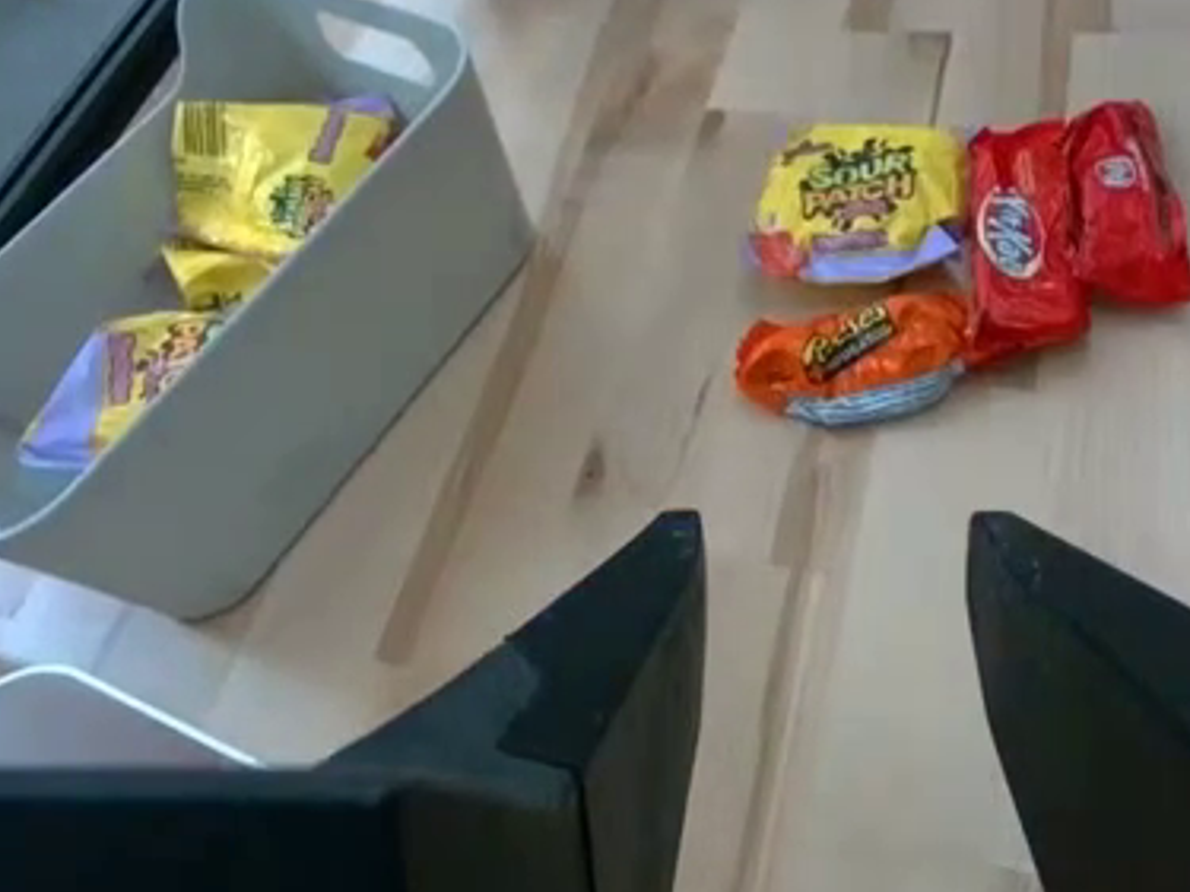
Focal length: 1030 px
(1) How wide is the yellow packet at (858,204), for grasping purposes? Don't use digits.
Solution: Seven centimetres.
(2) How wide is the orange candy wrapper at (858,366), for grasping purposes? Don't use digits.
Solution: Three centimetres.
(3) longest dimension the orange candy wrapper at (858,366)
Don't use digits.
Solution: Seven centimetres.
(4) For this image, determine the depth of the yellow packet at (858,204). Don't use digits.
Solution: Thirty-four centimetres.
